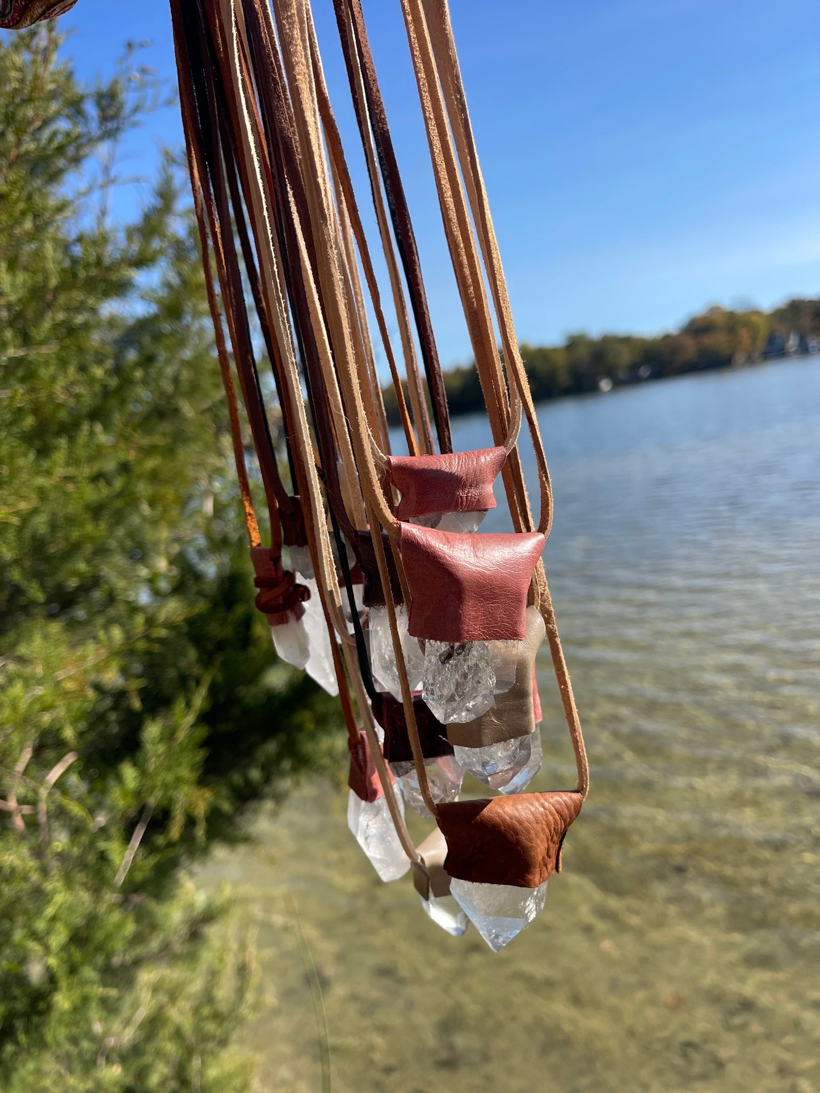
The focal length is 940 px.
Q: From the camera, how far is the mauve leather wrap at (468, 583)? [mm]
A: 164 mm
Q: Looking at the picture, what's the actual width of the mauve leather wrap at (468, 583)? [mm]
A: 22 mm
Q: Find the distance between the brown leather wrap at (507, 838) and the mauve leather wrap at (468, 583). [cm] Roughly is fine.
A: 5 cm
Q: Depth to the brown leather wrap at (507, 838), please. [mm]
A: 179 mm
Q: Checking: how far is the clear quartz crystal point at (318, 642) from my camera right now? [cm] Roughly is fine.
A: 24 cm
